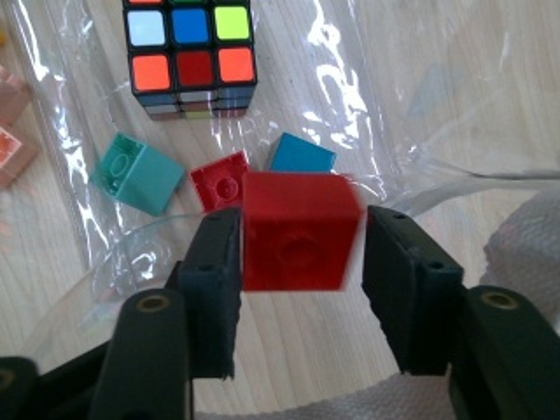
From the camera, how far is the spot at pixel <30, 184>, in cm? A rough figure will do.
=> 21 centimetres from the camera.
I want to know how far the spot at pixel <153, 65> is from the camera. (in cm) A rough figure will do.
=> The camera is 16 centimetres from the spot at pixel <153, 65>.
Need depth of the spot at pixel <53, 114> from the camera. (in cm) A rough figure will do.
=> It's about 21 centimetres away.
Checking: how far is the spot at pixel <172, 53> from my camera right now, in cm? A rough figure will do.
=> The camera is 16 centimetres from the spot at pixel <172, 53>.
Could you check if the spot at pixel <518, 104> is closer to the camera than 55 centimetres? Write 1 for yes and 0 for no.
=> 1
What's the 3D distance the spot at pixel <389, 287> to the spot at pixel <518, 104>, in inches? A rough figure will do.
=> Roughly 10 inches.
